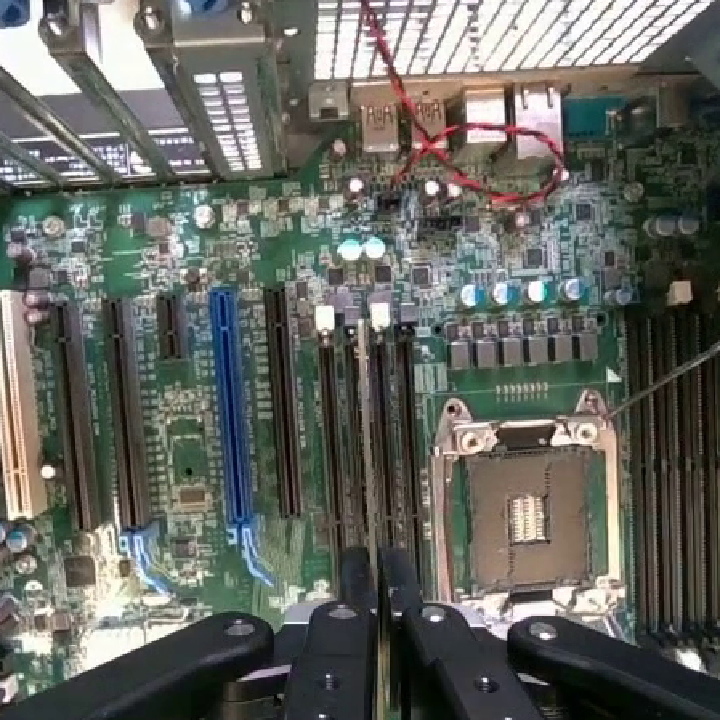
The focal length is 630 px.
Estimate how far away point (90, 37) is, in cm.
13.6
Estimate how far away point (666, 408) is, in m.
0.26
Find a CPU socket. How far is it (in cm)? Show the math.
Position in the image: (528, 505)
Endpoints: (431, 505), (618, 496)
Size in pixels = sqrt((618 - 431)^2 + (505 - 496)^2) = 187 px
Physical size: about 7.8 cm
Distance from the camera = focal length * physical size / size in pixels = 630 * 7.8 / 187 = 26.3 cm
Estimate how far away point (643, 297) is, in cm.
25.1
